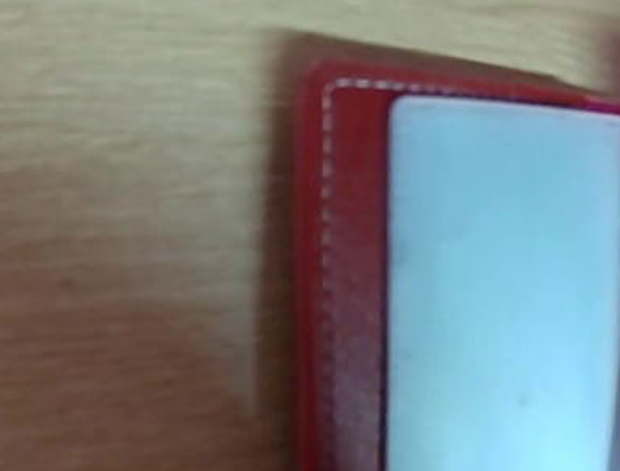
The point at (355, 237) — depth, in mm? A rough figure will do.
89 mm
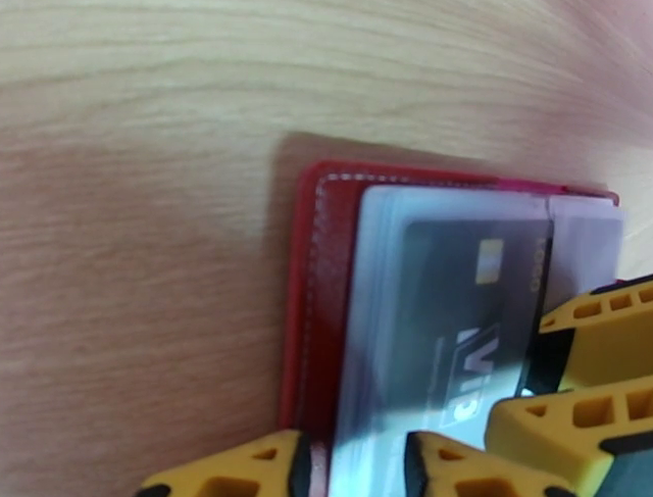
The point at (444, 360) — depth, in mm? A rough figure will do.
101 mm
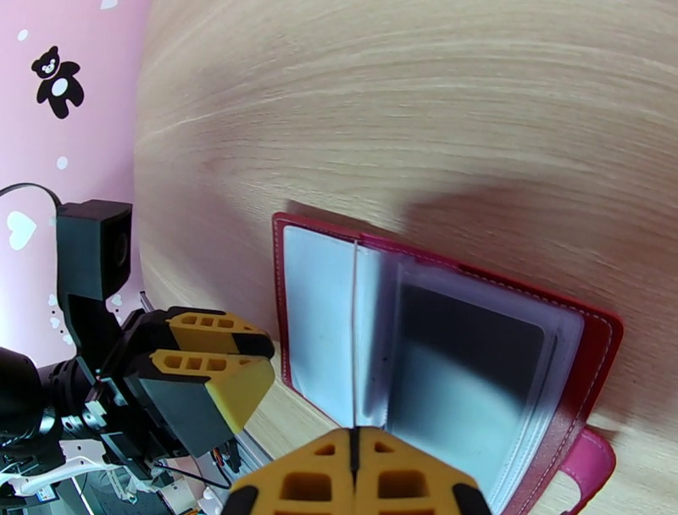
The point at (391, 401) — depth, in mm? A rough figure will do.
142 mm
